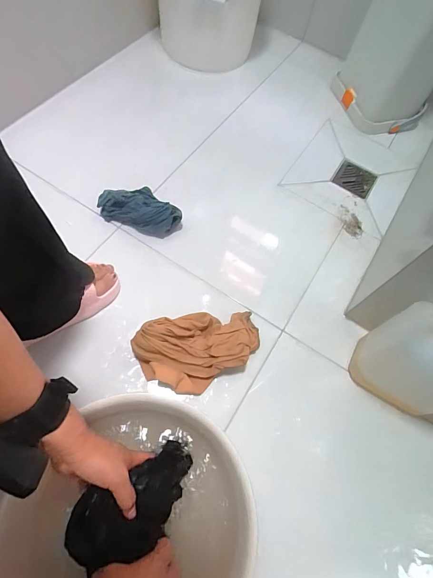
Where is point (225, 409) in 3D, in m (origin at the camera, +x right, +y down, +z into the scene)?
(0.016, 0.214, 0.582)

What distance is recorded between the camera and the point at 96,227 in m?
0.70

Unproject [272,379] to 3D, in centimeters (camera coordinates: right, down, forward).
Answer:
(10.6, 17.0, 61.6)

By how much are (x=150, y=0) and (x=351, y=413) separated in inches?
44.14

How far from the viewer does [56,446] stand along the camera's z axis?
325 millimetres

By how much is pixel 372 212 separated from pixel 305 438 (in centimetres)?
55.1

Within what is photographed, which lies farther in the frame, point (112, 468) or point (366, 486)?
point (366, 486)

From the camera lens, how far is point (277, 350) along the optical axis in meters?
0.63

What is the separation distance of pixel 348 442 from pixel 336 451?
2.7cm

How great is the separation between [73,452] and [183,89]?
1031 millimetres

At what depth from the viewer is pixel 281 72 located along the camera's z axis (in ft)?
3.19

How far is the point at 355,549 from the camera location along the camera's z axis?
508mm

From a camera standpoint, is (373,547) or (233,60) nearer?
(373,547)

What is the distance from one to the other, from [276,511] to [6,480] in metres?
0.43

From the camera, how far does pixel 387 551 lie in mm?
502

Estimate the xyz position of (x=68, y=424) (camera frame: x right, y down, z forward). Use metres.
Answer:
(-0.148, 0.135, 0.328)

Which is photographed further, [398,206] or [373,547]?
[398,206]

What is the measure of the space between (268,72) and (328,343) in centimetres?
82.4

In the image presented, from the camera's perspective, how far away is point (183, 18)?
0.91 metres

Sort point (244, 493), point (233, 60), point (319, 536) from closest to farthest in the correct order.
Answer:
1. point (244, 493)
2. point (319, 536)
3. point (233, 60)

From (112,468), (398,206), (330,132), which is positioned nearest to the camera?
(112,468)

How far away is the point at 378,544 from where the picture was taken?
507mm

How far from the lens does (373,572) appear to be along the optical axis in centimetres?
49.2
